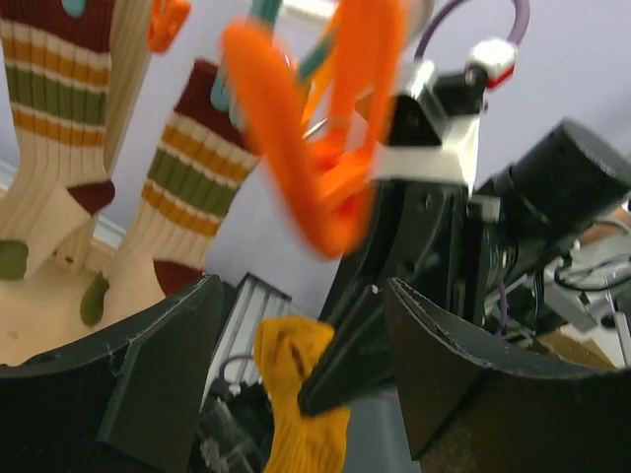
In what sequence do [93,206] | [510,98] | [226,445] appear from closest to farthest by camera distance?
[226,445] → [93,206] → [510,98]

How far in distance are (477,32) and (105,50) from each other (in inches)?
15.56

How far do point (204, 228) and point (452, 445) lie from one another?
0.282 meters

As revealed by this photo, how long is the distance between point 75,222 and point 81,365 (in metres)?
0.377

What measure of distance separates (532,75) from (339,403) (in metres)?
0.476

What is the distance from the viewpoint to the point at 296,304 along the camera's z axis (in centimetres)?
70.0

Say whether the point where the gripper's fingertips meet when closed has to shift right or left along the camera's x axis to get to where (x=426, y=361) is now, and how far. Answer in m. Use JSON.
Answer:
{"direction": "right", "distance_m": 0.032}

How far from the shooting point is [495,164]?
0.533 m

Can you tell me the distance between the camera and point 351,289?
0.652ft

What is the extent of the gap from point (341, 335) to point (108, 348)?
0.118 m

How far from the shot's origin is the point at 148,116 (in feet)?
1.742

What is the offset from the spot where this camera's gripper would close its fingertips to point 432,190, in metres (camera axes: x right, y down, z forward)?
(0.063, -0.041, 0.038)

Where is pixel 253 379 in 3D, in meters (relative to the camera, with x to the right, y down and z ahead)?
(-0.086, 0.200, 0.557)

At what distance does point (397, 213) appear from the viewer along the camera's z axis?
0.210 meters

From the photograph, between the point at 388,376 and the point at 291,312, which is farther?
the point at 291,312

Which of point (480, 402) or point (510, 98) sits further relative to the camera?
point (510, 98)

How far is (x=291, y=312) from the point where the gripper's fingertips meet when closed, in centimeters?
54.2

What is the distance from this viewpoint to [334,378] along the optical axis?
0.176 m

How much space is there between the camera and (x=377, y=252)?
204mm

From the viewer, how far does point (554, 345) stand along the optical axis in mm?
1877

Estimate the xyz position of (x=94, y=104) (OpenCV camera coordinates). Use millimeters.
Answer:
(-179, -111, 314)

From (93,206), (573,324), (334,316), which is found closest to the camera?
(334,316)

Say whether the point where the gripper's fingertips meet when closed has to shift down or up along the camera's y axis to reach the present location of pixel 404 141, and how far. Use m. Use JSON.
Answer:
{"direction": "up", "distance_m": 0.071}

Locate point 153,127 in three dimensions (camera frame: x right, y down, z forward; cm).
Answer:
(-22.4, -15.9, 54.0)

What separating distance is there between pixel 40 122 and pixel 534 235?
382mm

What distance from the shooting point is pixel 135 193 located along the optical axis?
602mm

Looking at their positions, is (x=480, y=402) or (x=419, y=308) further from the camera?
(x=419, y=308)
